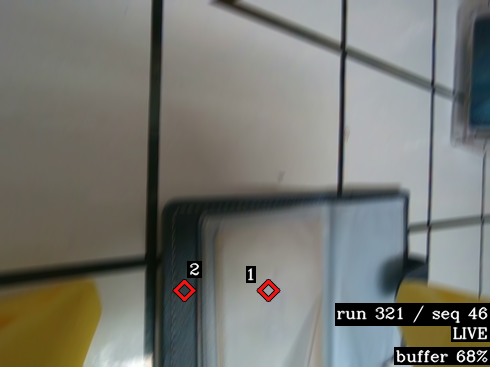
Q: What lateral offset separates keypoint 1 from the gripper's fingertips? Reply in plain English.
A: The sideways correction needed to align the end effector with keypoint 1 is 0.3 inches right.
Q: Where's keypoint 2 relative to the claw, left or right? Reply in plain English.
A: To line up with keypoint 2, the gripper must shift left.
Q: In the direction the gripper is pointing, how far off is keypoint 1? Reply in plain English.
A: Measured along the approach axis, the fingertips are short of keypoint 1 by 0.8 inches.
